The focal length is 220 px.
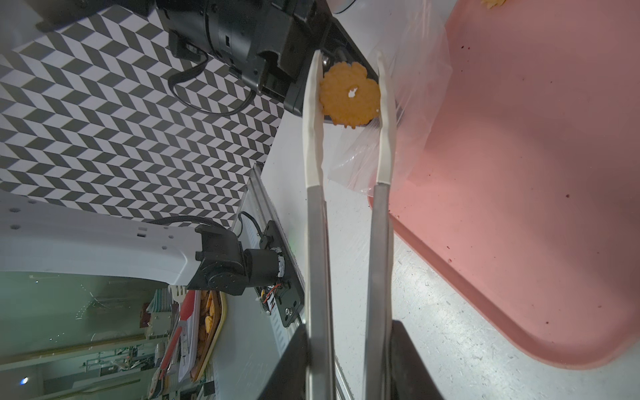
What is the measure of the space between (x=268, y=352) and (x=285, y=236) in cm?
18.3

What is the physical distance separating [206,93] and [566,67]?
1.750 ft

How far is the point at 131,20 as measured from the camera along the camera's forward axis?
35.9cm

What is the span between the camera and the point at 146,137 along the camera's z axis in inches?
18.03

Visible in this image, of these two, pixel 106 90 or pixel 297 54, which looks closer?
pixel 297 54

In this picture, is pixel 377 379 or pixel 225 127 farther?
pixel 225 127

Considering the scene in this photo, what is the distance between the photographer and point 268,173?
1.600 feet

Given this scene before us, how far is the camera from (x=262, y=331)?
1.318 ft

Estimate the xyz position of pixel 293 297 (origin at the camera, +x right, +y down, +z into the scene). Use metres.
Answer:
(-0.061, 0.128, 0.344)

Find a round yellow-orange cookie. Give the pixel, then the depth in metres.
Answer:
[348,96], 0.116 metres

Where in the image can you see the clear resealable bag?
(415, 87)

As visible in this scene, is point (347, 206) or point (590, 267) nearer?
point (590, 267)

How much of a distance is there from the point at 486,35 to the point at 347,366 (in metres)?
0.34

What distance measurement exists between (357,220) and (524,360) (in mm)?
181

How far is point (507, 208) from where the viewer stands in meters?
0.17

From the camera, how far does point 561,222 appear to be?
0.480 ft

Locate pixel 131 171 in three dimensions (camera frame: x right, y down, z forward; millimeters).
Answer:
(-435, -73, 482)

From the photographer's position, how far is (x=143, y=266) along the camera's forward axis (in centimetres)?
28.1

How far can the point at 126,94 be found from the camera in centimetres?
40.8
